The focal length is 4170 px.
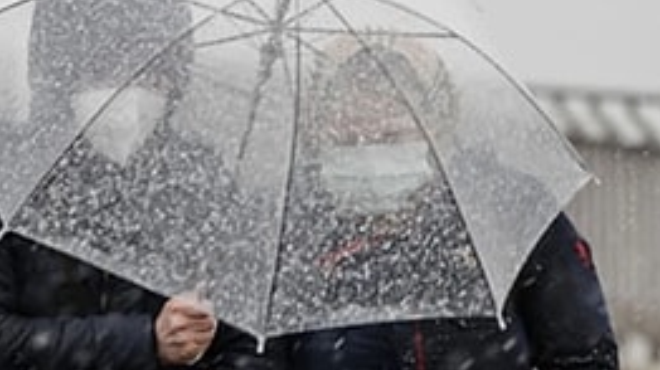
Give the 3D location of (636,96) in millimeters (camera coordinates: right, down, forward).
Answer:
(1760, -507, 23941)

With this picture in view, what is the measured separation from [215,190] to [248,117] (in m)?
0.13

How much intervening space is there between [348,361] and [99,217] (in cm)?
56

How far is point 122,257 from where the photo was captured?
649 centimetres

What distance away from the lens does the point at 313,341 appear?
6.89m

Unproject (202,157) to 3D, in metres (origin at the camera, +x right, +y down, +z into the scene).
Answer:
(-0.20, -0.04, 6.58)

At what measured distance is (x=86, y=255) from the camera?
6.47 meters

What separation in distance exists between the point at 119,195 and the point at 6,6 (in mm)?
356

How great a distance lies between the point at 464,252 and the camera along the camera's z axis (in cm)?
660

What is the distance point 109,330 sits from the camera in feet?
21.4

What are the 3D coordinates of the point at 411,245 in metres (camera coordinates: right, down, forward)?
(0.13, 0.10, 6.63)

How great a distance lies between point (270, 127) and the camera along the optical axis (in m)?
6.63

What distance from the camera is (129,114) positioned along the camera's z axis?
21.5 ft

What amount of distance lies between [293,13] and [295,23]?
18 millimetres

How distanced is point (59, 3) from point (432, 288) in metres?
0.74

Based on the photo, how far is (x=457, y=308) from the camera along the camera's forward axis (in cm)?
657

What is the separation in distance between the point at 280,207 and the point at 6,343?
0.49 metres

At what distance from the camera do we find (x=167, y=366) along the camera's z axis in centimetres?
661
